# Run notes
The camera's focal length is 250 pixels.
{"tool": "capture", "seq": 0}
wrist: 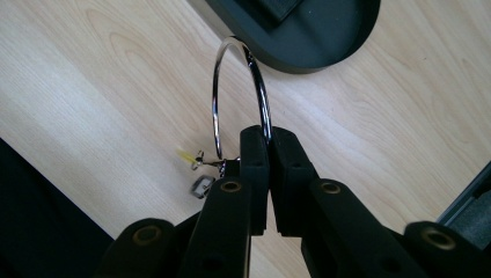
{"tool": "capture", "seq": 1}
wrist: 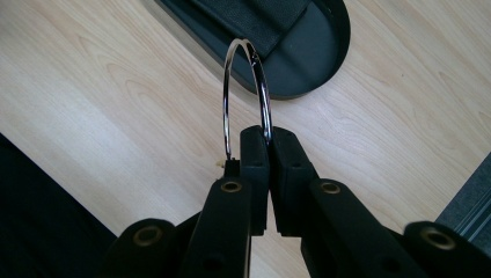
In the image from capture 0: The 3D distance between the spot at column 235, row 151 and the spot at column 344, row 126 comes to 13 cm.
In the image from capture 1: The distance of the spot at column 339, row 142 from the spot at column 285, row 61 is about 12 cm.
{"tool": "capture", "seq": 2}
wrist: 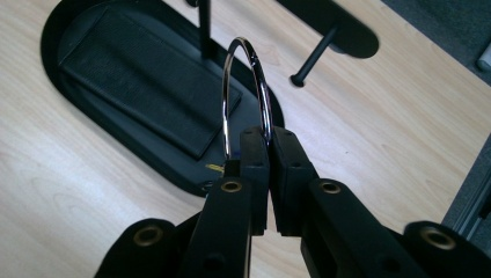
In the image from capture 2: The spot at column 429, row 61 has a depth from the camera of 36 cm.
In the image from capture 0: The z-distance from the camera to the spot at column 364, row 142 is 29 cm.
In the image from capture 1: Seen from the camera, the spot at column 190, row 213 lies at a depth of 30 cm.
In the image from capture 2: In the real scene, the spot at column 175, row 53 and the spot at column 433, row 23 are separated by 128 cm, point to point.
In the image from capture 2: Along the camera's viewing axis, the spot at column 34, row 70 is 29 cm out.
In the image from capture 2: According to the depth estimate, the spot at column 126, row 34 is 31 cm from the camera.
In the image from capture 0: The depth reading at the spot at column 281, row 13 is 25 cm.
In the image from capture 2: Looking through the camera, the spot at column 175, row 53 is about 31 cm away.
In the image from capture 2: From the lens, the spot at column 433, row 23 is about 110 cm away.
